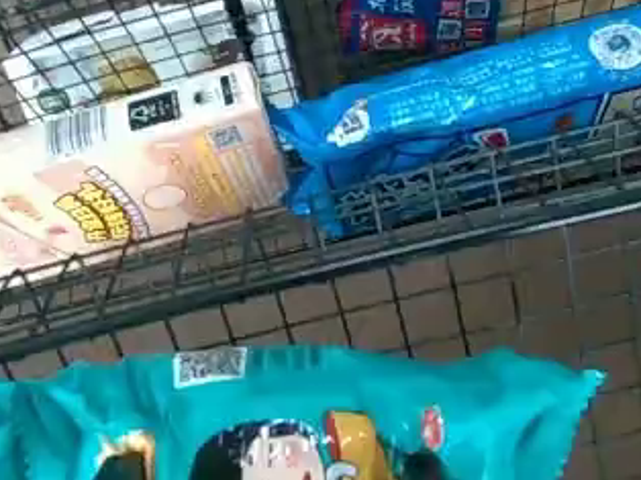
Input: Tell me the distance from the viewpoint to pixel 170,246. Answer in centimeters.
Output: 37.1 cm
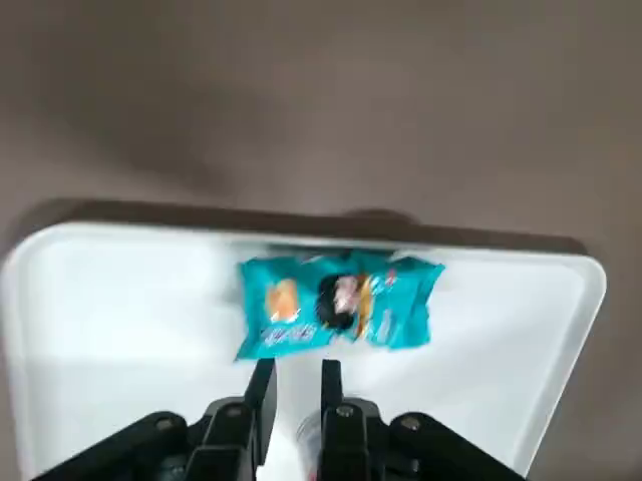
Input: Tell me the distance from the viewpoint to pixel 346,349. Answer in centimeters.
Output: 26.2 cm
